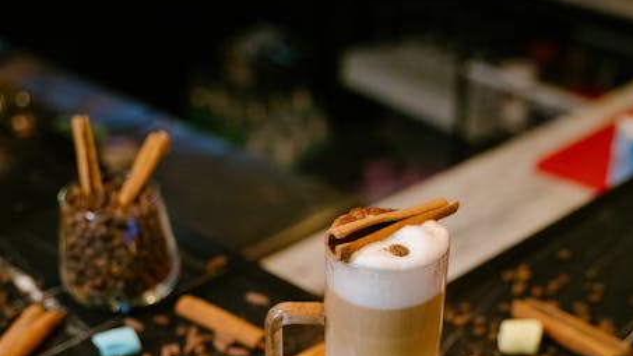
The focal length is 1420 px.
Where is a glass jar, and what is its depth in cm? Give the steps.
Location: (116, 247)
Endpoints: (70, 183), (155, 302)
Span in pixels = sqrt((155 - 70)**2 + (302 - 183)**2) = 146 px
Physical span ~ 9.4 cm
Depth = focal length * physical span / span in pixels = 1420 * 9.4 / 146 = 91.4 cm
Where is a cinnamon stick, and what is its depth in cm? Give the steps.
Location: (383, 225)
Endpoints: (327, 243), (457, 203)
Span in pixels = sqrt((457 - 327)**2 + (243 - 203)**2) = 136 px
Physical span ~ 6.9 cm
Depth = focal length * physical span / span in pixels = 1420 * 6.9 / 136 = 72.0 cm
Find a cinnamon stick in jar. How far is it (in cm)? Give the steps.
Location: (87, 157)
Endpoints: (78, 115), (98, 200)
Span in pixels = sqrt((98 - 78)**2 + (200 - 115)**2) = 87 px
Physical span ~ 5.6 cm
Depth = focal length * physical span / span in pixels = 1420 * 5.6 / 87 = 91.4 cm
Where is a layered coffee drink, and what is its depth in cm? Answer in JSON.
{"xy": [373, 352], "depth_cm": 73.1}
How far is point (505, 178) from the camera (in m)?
1.175
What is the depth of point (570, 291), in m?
0.957
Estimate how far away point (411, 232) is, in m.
0.718
